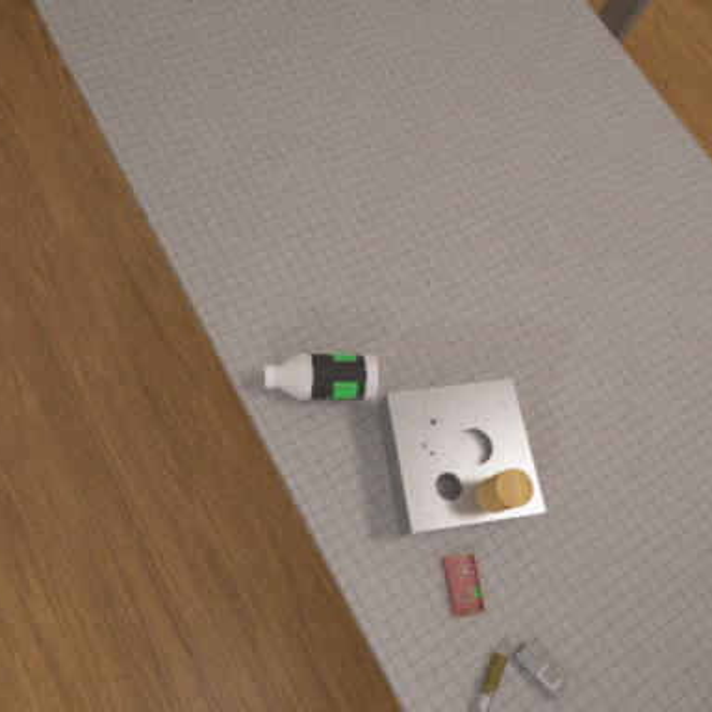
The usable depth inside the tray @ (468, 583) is 0.8cm.
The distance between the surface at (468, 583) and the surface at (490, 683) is 11.2cm.
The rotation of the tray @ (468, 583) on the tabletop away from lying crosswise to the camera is 82 deg.
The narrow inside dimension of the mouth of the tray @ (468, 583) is 3.7cm.
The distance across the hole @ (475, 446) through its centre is 4.7cm.
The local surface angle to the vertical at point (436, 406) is 90 deg.
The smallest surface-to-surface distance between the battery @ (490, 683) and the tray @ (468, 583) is 4.5cm.
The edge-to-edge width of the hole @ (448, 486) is 3.4cm.
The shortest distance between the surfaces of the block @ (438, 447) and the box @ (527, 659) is 14.6cm.
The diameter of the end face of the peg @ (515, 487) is 4.4cm.
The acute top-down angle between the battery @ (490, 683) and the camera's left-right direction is 63 deg.
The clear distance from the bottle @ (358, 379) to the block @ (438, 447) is 0.8cm.
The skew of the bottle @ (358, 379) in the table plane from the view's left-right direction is 3 deg.
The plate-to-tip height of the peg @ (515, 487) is 6.8cm.
